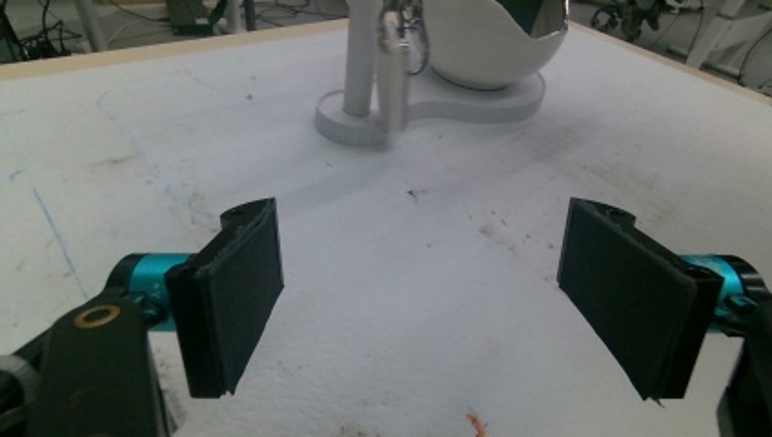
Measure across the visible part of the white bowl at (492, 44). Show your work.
Actual size ≈ 10.2 cm
Edge pixels: (430, 44), (559, 44)
Apparent size = 559 - 430 = 129 px
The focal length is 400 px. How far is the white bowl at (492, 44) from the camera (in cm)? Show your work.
Distance = focal length × actual size / apparent size = 400 × 10.2 / 129 = 31.6 cm
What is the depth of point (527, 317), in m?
0.194
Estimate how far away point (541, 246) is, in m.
0.232
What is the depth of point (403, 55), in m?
0.233
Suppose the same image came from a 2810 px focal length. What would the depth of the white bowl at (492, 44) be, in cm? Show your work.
Distance = focal length × actual size / apparent size = 2810 × 10.2 / 129 = 222.2 cm
